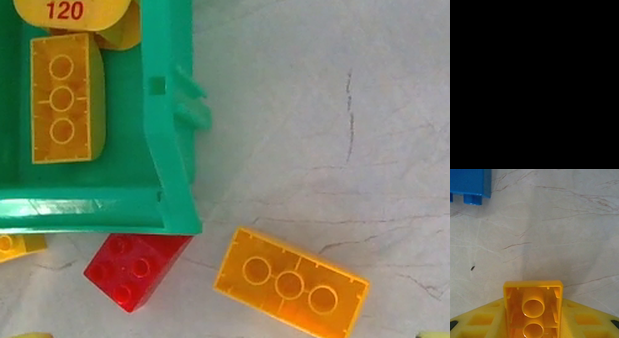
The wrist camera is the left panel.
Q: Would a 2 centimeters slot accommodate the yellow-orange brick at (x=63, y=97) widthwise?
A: no
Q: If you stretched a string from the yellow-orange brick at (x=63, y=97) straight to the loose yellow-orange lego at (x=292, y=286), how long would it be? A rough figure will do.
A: Around 15 centimeters.
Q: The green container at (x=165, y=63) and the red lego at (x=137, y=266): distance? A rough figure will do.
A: ~10 centimeters
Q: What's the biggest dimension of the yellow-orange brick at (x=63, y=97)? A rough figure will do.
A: My estimate is 6 centimeters.
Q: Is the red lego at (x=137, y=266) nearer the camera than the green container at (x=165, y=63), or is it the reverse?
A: It's the green container.
